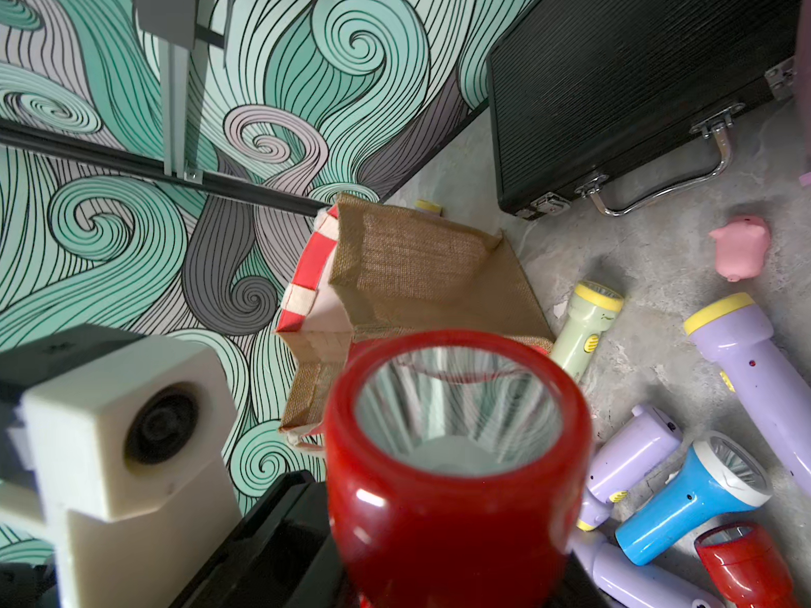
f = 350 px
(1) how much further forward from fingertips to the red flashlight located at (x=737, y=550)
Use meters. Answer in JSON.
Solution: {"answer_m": 0.080}
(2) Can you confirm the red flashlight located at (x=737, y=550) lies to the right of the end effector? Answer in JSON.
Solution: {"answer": true}
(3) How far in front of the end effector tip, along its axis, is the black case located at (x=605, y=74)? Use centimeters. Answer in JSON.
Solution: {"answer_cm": 30.2}
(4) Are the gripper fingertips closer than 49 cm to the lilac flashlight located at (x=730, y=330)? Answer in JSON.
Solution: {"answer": true}
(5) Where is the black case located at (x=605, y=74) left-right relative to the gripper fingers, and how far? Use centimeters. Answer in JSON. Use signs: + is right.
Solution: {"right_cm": 14.3}
